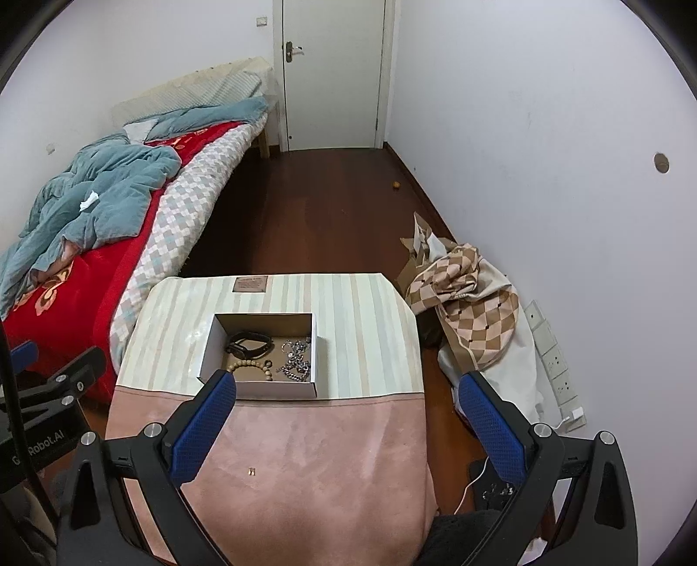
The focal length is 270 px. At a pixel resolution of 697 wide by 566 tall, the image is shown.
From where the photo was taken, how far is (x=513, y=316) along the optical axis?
2.309 feet

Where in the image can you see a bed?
(87, 244)

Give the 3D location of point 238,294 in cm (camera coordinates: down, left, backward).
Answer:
(-0.4, 22.9, -53.7)

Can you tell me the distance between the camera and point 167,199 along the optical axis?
2.384 ft

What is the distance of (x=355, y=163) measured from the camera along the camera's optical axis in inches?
77.86

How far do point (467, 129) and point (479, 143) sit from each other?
12.7 centimetres

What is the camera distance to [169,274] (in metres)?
0.606

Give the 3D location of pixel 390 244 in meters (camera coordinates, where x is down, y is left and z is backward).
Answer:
(-0.262, -0.221, -1.348)

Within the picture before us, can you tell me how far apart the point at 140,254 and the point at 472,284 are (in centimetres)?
99.2

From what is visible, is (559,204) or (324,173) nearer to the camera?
(559,204)

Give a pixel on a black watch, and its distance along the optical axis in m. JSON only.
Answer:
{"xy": [246, 342], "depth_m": 0.466}

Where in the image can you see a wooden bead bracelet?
[252, 363]

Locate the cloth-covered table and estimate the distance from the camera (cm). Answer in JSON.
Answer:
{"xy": [362, 331], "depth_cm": 49.3}

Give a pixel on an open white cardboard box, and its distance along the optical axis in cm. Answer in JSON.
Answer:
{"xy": [209, 348], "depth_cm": 39.2}

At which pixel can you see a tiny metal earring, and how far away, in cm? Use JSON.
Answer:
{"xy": [252, 470], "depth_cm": 32.6}

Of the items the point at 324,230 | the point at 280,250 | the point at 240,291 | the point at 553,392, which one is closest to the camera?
the point at 240,291

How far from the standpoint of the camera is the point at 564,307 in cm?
59.4

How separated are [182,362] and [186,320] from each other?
3.88 inches

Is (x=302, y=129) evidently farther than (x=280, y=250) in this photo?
Yes

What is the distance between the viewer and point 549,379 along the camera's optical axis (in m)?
0.639

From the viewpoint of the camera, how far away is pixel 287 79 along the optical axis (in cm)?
159.7

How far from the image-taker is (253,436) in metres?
0.362

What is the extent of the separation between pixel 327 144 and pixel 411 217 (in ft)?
4.118
